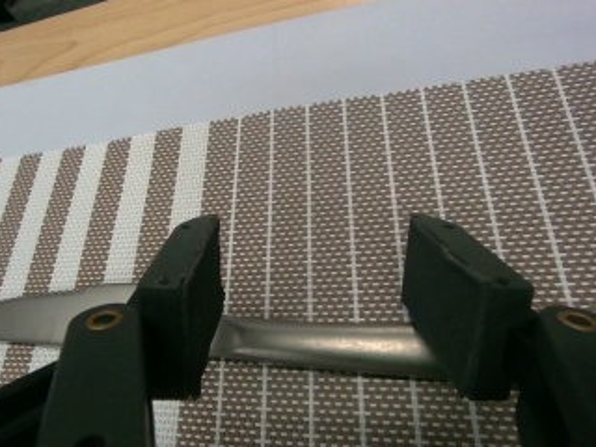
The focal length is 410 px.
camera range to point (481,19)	14.3cm
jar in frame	No
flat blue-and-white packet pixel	Flat blue-and-white packet not visible
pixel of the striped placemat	(332,176)
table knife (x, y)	(313,341)
